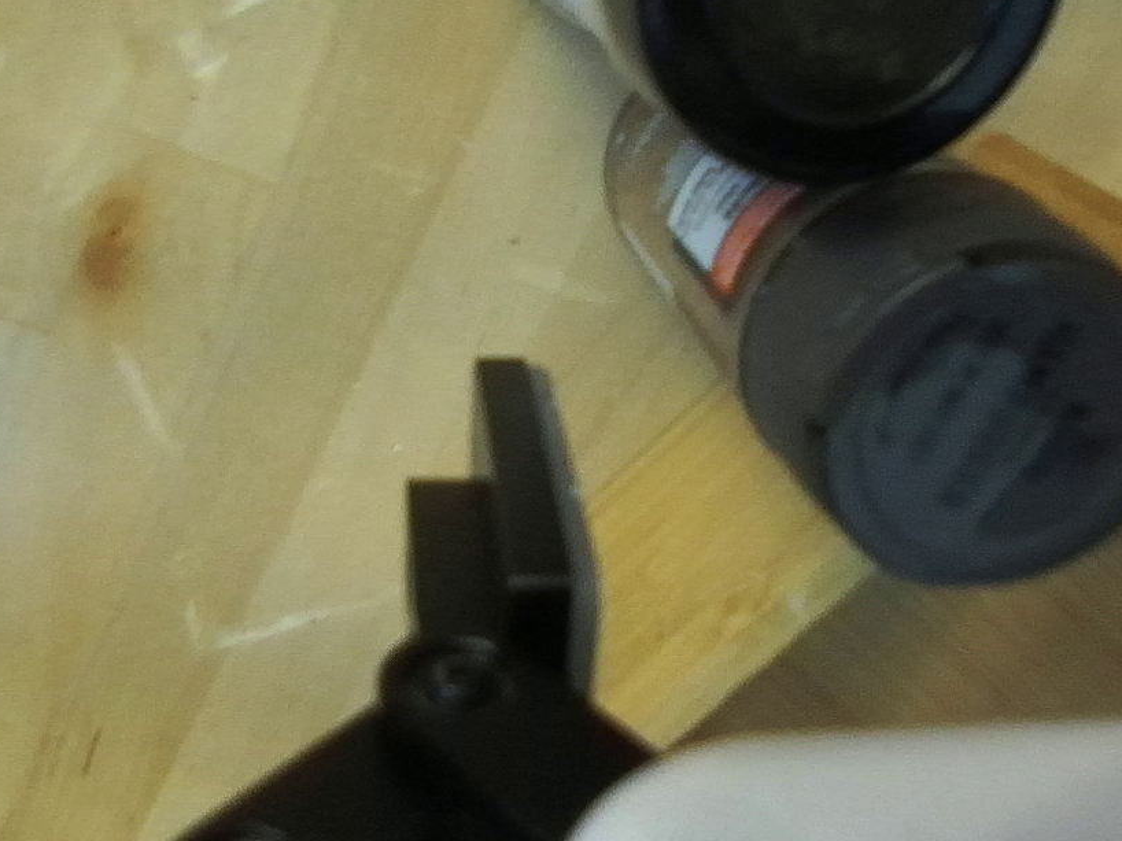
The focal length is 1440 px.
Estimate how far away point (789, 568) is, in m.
0.233
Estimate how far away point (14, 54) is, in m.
0.245
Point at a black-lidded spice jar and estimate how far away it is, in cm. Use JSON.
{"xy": [951, 358], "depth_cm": 15.5}
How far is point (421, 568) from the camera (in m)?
0.142
